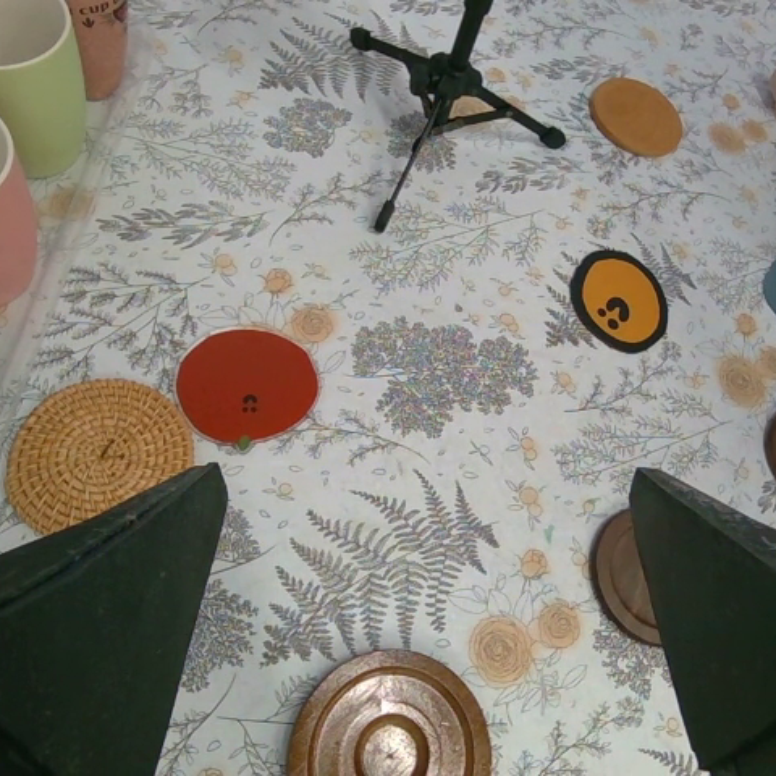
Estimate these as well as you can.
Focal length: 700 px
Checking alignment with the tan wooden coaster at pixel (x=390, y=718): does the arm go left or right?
left

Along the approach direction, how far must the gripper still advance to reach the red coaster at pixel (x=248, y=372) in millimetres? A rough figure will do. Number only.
211

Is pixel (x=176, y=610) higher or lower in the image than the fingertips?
Lower

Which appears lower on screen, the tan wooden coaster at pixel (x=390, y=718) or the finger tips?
The tan wooden coaster at pixel (x=390, y=718)

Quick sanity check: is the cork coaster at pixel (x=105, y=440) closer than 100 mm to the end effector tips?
Nope

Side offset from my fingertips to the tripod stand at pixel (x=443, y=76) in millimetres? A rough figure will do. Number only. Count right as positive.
8

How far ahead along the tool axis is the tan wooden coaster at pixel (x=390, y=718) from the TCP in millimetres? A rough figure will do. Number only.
25

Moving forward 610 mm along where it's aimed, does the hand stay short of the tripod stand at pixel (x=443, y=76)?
Nope

